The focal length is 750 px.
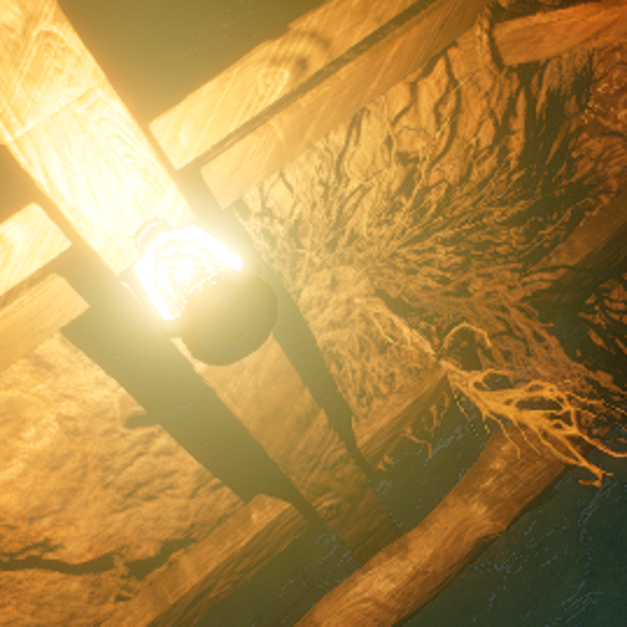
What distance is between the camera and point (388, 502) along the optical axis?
473 cm

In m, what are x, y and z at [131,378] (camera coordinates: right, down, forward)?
(-0.68, 0.27, 2.98)

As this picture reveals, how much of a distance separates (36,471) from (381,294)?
1.58 metres

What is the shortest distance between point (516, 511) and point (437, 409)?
667 millimetres

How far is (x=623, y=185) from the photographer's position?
3894 mm

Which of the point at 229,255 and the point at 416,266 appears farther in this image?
the point at 416,266

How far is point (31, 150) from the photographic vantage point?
1831 millimetres

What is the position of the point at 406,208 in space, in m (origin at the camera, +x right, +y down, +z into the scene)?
(0.39, -0.40, 2.99)

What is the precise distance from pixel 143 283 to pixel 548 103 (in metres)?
2.35

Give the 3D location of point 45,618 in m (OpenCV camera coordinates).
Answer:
(-1.12, 1.32, 3.23)

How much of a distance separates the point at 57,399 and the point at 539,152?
243cm

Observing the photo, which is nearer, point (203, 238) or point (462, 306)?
point (203, 238)

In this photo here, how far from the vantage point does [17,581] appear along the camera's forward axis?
308 cm

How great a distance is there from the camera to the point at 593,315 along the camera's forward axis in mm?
3919

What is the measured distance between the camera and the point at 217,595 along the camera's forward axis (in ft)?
11.2

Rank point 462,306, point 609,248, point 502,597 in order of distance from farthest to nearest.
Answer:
point 502,597 → point 609,248 → point 462,306

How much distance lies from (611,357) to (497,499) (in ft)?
3.22

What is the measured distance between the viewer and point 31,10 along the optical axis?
66.5 inches

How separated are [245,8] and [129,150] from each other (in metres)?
0.58

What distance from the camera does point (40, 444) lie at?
115 inches

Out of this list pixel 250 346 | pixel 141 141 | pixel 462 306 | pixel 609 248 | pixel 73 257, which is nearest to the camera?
pixel 250 346

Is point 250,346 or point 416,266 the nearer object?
point 250,346

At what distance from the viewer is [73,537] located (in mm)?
3162
